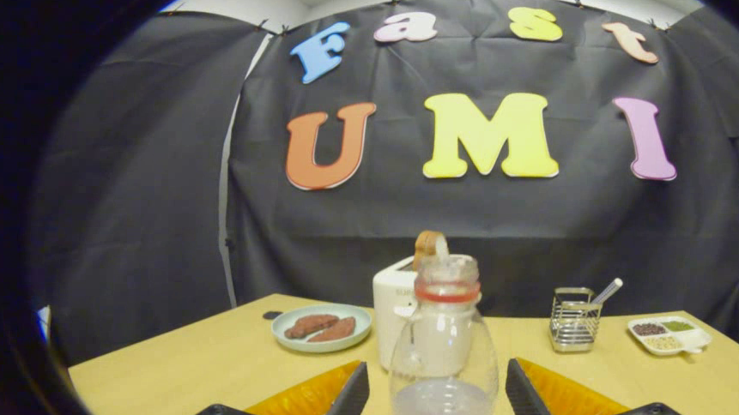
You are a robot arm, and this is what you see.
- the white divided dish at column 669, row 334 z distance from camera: 21.7 cm.
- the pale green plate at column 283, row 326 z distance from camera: 52.9 cm.
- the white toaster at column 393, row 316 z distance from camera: 33.1 cm.
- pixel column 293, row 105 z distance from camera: 103.0 cm.
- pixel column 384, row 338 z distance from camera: 34.0 cm.
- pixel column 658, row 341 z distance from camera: 21.5 cm.
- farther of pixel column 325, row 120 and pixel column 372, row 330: Pixel column 325, row 120.
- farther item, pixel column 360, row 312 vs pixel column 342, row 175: Pixel column 342, row 175.
